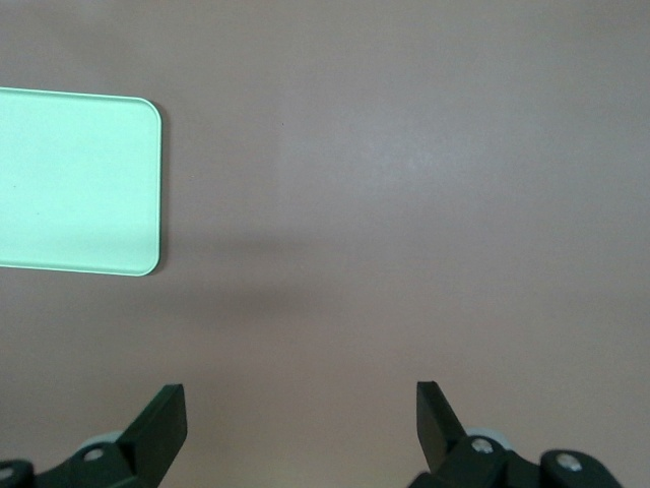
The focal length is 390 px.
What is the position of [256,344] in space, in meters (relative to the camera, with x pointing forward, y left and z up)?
(0.629, 0.114, -0.157)

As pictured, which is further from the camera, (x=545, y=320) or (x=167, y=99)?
(x=545, y=320)

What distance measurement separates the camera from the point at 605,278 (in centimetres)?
60.9

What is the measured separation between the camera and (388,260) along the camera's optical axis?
1.997 feet

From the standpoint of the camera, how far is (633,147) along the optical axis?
582 mm

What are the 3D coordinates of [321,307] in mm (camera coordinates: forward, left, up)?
(620, 10, -97)

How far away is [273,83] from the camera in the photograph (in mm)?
575

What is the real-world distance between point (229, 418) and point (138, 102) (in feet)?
1.69

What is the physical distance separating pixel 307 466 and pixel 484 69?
0.69m

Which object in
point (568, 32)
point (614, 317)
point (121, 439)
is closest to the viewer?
point (121, 439)

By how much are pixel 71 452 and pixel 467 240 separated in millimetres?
742

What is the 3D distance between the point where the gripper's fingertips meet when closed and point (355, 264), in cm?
45.1

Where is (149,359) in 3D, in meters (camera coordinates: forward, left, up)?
(0.634, 0.288, -0.184)

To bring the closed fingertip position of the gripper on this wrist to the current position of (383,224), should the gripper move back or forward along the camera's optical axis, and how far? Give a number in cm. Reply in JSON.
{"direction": "forward", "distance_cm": 43.7}

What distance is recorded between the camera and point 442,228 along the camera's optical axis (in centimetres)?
60.1

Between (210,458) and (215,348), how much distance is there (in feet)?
0.64

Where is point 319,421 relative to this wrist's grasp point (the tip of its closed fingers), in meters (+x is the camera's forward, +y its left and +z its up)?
(0.482, 0.003, -0.230)

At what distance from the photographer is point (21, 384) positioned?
642 mm

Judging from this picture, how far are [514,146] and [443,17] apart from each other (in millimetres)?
214

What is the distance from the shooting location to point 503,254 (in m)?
0.61

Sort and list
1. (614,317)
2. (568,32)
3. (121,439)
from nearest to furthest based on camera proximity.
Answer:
(121,439) → (568,32) → (614,317)

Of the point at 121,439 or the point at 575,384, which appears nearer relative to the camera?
the point at 121,439

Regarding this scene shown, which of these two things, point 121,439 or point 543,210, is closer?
point 121,439

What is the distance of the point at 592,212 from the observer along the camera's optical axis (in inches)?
23.46

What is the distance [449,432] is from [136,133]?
610 millimetres

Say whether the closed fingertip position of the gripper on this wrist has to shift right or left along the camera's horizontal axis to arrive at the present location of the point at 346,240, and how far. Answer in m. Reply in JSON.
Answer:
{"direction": "right", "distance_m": 0.040}

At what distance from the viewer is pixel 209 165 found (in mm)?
591
